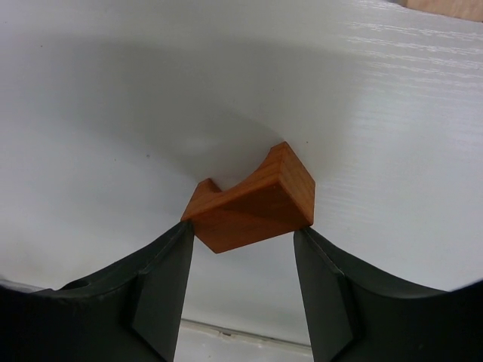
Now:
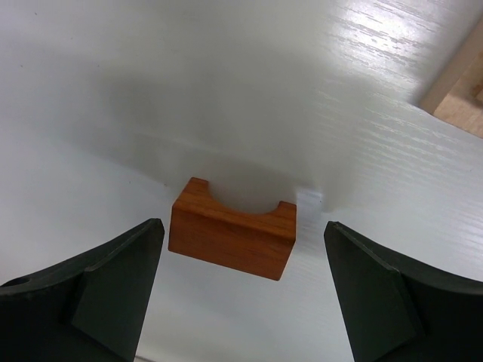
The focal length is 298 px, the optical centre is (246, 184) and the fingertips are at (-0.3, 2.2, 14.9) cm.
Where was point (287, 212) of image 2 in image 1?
[274, 155]
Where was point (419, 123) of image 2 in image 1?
[400, 23]
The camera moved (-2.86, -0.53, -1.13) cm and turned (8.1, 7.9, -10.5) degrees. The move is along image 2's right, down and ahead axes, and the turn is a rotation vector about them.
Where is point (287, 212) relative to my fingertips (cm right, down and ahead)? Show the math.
In image 1: (274, 155)
Lens distortion: small
With the camera's turn undone = (274, 155) rotated by (-8.1, -7.9, 10.5) degrees = (234, 199)
Shift in x = 234 - 287 = -53 px
Pixels from centre = 234 - 246 = -12 px
Depth = (focal length * move right - pixels from centre * move ahead) / shift = (298 * (-2.86) - (-12) * (-1.13)) / (-53) = (-852.28 - 13.56) / (-53) = -865.84 / (-53) = 16.3 cm
Right of the camera = (x - centre x) * depth / focal length = (287 - 246) * 16.3 / 298 = 2.2 cm
Down from the camera = (y - centre y) * depth / focal length = (212 - 184) * 16.3 / 298 = 1.5 cm
Offset = (right, down, depth) - fingertips = (2.2, 1.5, 16.3) - (-0.3, 2.2, 14.9) = (2.5, -0.7, 1.4) cm
Would the fingertips close on that exact spot? maybe
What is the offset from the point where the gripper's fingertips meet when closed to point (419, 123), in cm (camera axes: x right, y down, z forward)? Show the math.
In image 1: (400, 23)
Lens distortion: small
With the camera's turn undone = (400, 23) rotated by (-8.1, -7.9, 10.5) degrees = (364, 105)
Shift in x = 364 - 419 = -55 px
Pixels from centre = 364 - 246 = 118 px
Depth = (focal length * move right - pixels from centre * move ahead) / shift = (298 * (-2.86) - 118 * (-1.13)) / (-55) = (-852.28 - (-133.34)) / (-55) = -718.94 / (-55) = 13.1 cm
Right of the camera = (x - centre x) * depth / focal length = (419 - 246) * 13.1 / 298 = 7.6 cm
Down from the camera = (y - centre y) * depth / focal length = (123 - 184) * 13.1 / 298 = -2.7 cm
Offset = (right, down, depth) - fingertips = (7.6, -2.7, 13.1) - (-0.3, 2.2, 14.9) = (7.9, -4.9, -1.8) cm
Would the fingertips close on that exact spot? no
